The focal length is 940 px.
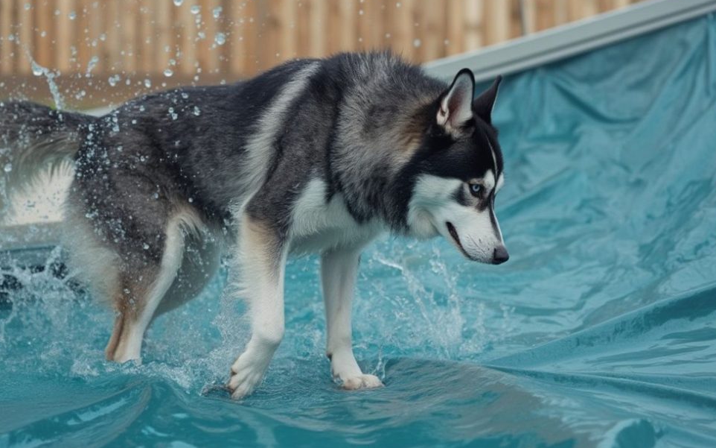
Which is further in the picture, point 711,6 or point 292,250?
point 711,6

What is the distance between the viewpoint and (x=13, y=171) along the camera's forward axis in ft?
12.9

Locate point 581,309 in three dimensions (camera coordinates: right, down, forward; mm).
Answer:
(1102, 422, 4646)

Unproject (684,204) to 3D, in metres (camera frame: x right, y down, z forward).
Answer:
(1.90, -0.11, 5.50)

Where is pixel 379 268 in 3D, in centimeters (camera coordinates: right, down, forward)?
(12, 26, 550)

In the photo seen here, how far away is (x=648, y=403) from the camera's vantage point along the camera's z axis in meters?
2.99

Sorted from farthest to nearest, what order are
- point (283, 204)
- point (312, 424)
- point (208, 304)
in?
1. point (208, 304)
2. point (283, 204)
3. point (312, 424)

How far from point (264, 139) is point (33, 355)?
133cm

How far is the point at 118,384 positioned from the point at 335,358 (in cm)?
88

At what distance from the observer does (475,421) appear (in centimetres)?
278

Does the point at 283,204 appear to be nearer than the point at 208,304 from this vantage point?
Yes

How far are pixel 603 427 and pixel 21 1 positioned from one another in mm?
5003

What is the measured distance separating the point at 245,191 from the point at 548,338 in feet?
5.05

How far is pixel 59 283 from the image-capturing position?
448 centimetres

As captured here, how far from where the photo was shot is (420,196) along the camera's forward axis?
343cm

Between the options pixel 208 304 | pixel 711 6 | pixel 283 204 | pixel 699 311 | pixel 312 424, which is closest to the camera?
pixel 312 424

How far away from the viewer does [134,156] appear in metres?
3.75

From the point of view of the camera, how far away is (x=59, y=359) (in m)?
3.74

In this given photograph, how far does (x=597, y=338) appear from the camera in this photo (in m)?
3.95

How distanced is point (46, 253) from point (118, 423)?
2557 mm

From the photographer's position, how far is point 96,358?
12.3ft

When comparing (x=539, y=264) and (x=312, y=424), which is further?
(x=539, y=264)

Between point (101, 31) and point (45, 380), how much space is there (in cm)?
352
